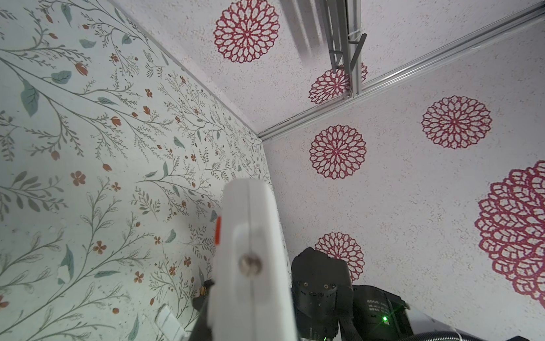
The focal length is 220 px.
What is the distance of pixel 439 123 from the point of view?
797mm

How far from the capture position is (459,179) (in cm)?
75.0

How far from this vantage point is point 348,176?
0.875m

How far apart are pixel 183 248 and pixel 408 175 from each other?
2.491 feet

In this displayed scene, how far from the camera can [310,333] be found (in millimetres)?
285

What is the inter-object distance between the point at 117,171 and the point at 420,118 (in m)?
0.905

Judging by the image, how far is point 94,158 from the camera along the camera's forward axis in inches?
10.06

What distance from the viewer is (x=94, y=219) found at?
23.4 cm

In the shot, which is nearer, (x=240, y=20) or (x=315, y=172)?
(x=240, y=20)

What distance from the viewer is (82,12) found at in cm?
30.7

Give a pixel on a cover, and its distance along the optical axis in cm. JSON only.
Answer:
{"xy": [171, 322], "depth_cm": 28.8}

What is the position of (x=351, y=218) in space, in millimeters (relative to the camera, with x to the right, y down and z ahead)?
(278, 164, 840)

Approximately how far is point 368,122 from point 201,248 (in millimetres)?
758

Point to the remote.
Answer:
(249, 240)

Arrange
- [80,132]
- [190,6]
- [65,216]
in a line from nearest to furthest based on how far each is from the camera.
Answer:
[65,216], [80,132], [190,6]

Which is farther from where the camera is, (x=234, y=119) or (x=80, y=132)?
(x=234, y=119)

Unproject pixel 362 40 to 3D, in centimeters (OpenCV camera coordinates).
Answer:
(23.3, -32.0, 62.5)

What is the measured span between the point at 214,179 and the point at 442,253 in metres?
0.717

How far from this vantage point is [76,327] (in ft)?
0.620
